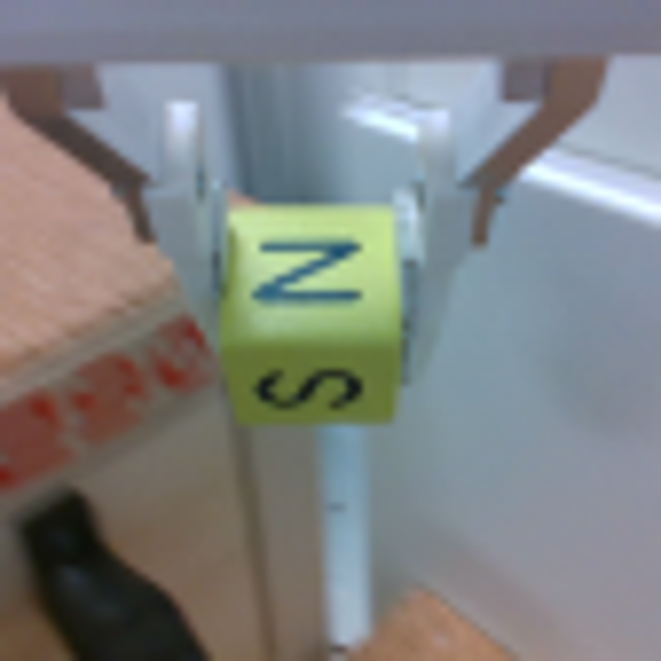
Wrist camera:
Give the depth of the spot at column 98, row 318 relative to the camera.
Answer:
241 millimetres
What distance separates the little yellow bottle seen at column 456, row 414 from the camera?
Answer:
The camera can't see the little yellow bottle from here.
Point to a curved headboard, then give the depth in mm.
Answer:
The camera can't see the curved headboard from here.
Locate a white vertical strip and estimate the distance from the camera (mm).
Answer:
column 350, row 539, 586 millimetres
